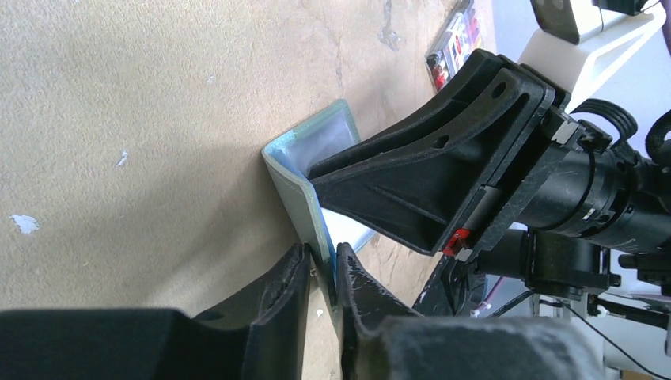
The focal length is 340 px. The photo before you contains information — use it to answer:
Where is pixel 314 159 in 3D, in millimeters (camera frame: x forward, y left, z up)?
(218, 17, 22)

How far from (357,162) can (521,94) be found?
3.25 inches

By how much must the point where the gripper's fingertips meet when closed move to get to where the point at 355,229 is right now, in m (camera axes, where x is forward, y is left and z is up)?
(0.105, -0.019, -0.002)

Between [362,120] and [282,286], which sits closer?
[282,286]

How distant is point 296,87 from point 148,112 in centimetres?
8.9

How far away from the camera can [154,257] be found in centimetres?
14.3

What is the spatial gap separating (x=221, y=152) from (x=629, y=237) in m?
0.221

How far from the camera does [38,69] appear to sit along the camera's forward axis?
11.2 cm

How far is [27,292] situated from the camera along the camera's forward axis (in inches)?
4.38

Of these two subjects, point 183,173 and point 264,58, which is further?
point 264,58

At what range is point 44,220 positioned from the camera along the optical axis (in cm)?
11.4

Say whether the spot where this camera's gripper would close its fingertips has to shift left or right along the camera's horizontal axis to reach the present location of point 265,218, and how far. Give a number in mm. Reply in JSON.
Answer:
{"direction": "left", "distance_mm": 34}

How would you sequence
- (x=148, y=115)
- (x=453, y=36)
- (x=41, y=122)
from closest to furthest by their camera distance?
(x=41, y=122) < (x=148, y=115) < (x=453, y=36)

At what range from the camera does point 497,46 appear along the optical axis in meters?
0.566

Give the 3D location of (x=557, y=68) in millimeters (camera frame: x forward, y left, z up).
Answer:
(156, -100, 58)

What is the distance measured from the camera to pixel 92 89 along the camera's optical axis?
0.124 meters

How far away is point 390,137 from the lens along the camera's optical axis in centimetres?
19.0

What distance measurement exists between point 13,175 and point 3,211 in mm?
12

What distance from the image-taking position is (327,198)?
190mm

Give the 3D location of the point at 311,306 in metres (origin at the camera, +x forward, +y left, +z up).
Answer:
(0.222, 0.019, -0.074)

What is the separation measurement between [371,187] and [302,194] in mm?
50

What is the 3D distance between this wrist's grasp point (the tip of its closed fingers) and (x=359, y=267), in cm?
3.9

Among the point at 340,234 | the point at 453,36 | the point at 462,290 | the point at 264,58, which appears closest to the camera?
the point at 264,58

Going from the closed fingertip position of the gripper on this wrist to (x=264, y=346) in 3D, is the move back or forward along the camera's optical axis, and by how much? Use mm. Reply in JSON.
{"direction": "back", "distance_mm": 93}

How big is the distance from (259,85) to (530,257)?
36.6 cm

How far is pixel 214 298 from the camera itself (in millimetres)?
166

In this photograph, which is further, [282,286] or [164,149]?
[164,149]
